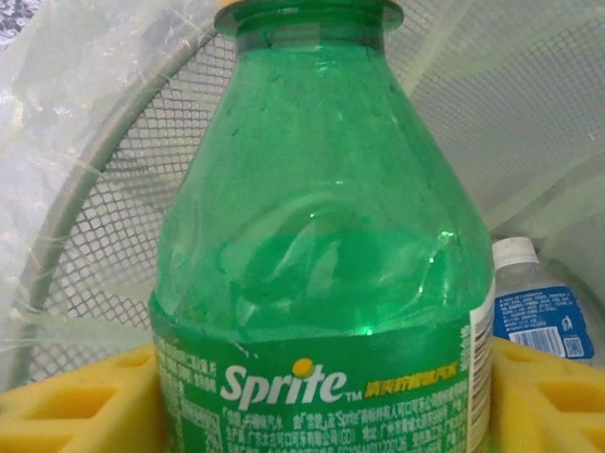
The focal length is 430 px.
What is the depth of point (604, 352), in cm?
29.7
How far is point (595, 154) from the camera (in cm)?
20.2
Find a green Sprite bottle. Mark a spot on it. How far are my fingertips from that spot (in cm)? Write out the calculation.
Where the fingertips would meet: at (326, 360), depth ≈ 9.3 cm
Green Sprite bottle: at (320, 253), depth ≈ 6.1 cm
Forward = object depth - fingertip depth = 6.1 - 9.3 = -3.2 cm
Right of the fingertips ≈ -0.1 cm
Down from the fingertips ≈ -2.8 cm
Distance = √(forward² + right² + down²) = √((-3.2)² + (-0.1)² + (-2.8)²) = 4.3 cm
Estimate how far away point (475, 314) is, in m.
0.06
